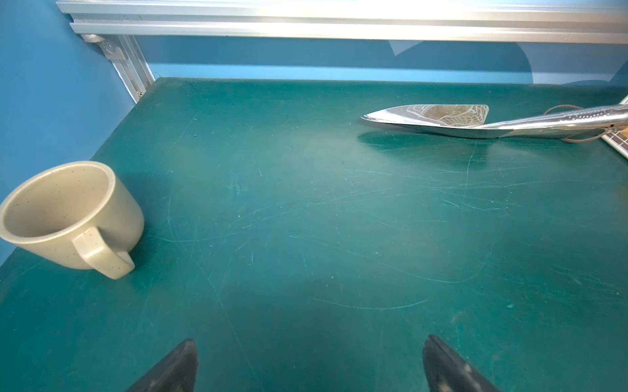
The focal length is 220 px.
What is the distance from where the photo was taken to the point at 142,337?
0.460ft

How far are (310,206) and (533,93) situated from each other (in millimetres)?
391

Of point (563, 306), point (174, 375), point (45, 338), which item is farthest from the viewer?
point (563, 306)

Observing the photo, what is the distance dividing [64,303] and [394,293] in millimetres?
237

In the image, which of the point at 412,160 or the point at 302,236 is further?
the point at 412,160

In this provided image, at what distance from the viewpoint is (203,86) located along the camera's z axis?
0.35 meters

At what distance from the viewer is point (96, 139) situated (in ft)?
1.01

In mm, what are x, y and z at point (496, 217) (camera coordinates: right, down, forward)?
(167, 19, 208)

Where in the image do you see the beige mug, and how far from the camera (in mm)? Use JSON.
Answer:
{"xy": [125, 211], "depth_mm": 160}

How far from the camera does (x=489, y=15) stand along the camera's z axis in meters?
0.29

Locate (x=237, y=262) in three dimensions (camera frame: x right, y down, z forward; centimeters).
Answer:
(-6.1, 5.0, 17.5)

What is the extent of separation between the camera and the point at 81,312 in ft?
0.48

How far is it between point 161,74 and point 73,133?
0.519 ft

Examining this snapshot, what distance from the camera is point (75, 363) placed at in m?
0.13

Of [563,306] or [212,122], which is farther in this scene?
[212,122]

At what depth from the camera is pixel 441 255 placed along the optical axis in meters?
0.18

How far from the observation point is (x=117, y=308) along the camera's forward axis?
5.93 inches

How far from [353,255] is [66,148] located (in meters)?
0.36
